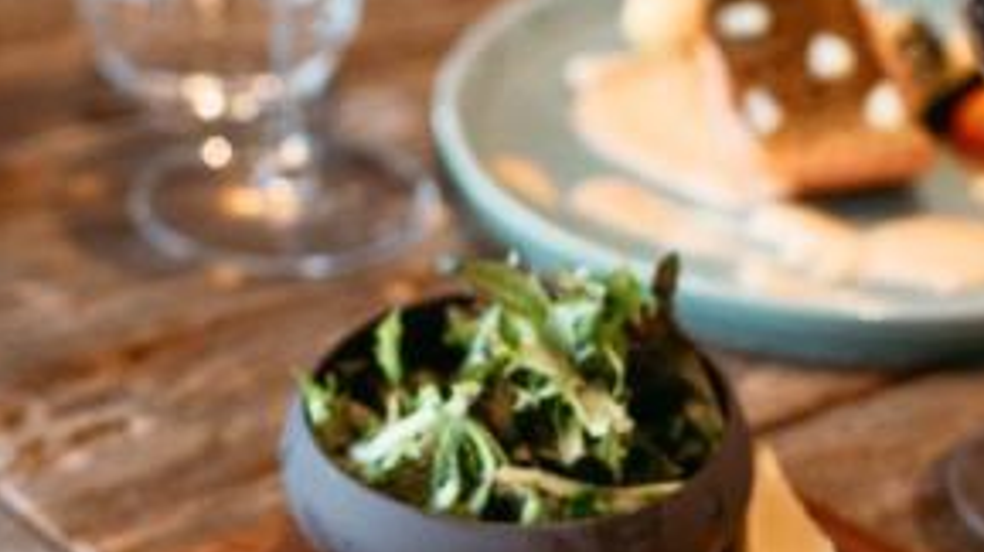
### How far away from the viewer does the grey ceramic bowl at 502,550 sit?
1.22m.

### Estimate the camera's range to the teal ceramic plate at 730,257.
1.42m.

